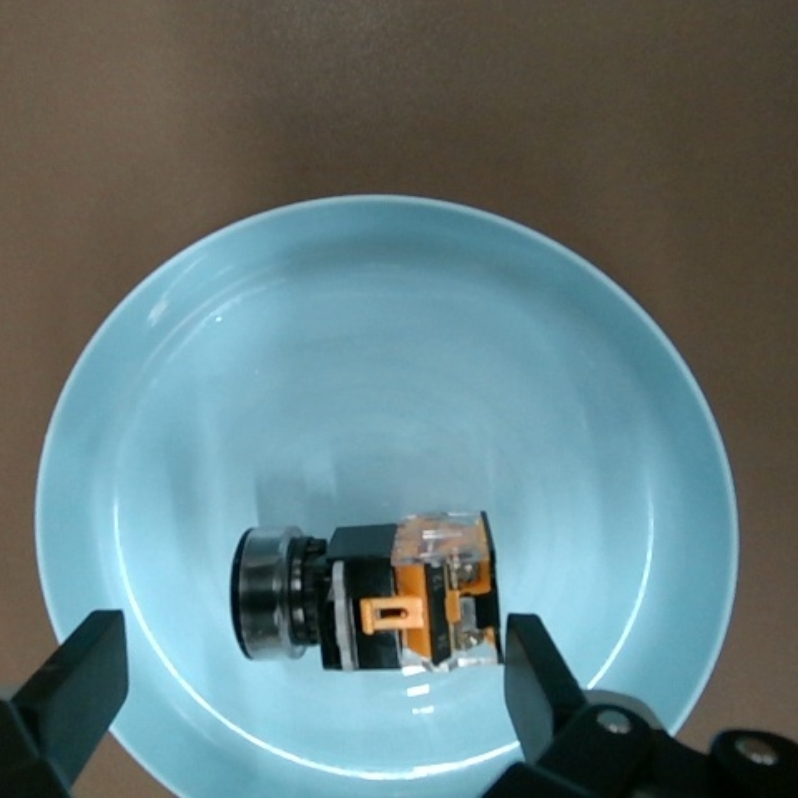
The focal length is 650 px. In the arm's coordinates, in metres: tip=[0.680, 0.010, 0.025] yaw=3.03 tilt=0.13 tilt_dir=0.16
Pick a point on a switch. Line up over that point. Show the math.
Switch: at (376, 592)
Spot straight below the gripper: (315, 649)
Gap right in the image ≈ 0.016 m
Gap up in the image ≈ 0.018 m
Image right, in the arm's axes = (cos(yaw), sin(yaw)) = (cos(3.03), sin(3.03)) = (-0.994, 0.111)
Image up, in the arm's axes = (-sin(yaw), cos(yaw)) = (-0.111, -0.994)
Move = gap right * image right + gap up * image up = 0.016 * (-0.994, 0.111) + 0.018 * (-0.111, -0.994) = (-0.018, -0.016) m
New position = tip + move = (0.680, 0.010) + (-0.018, -0.016) = (0.662, -0.006) m
Distance to move = sqrt((-0.018)^2 + (-0.016)^2) = 0.024 m
Lined up before moving (within 0.02 m)? 0.024 >= 0.02, so no
